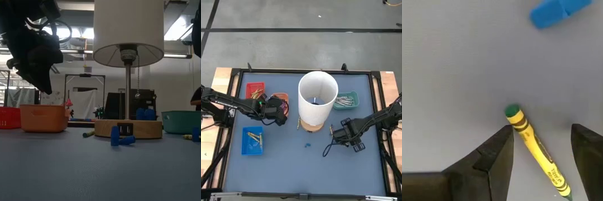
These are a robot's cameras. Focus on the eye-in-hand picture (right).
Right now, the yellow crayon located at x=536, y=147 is 0.010 meters from the gripper tips.
